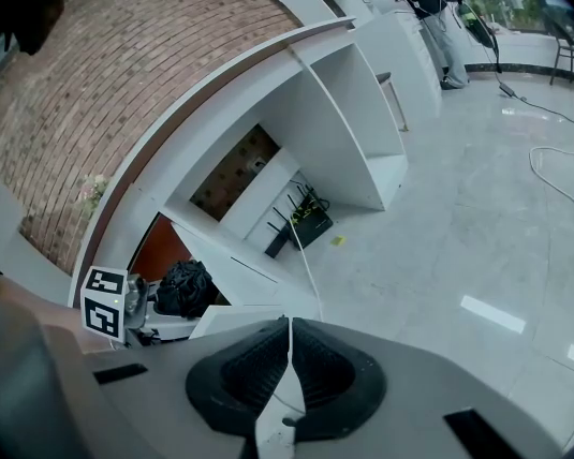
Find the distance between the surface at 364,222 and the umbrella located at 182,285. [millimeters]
765
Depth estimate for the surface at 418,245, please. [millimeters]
511
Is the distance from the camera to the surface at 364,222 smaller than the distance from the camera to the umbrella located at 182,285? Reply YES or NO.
NO.
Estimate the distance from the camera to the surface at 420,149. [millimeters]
742
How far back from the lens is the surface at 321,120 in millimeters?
497
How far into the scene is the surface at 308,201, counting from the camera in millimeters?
1037
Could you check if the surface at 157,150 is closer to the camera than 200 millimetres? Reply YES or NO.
NO.
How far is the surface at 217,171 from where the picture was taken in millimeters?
791
